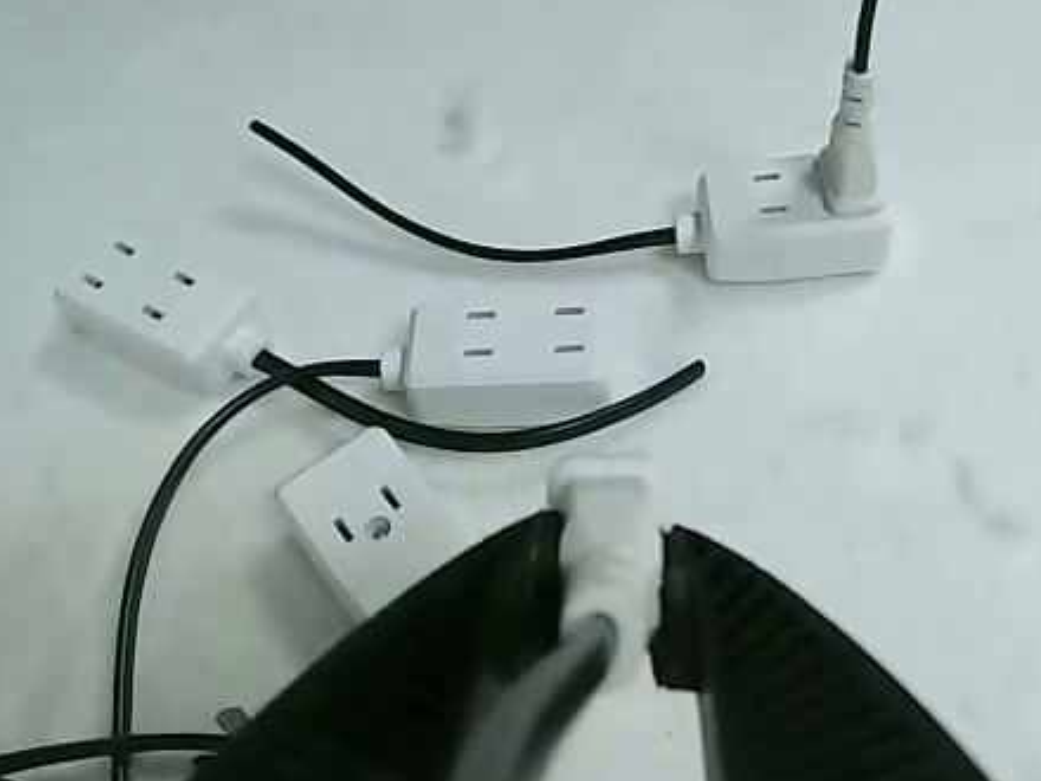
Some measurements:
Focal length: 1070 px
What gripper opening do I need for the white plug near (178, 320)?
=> 28 mm.
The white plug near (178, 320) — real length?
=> 52 mm.
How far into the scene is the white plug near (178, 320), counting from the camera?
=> 275 mm.
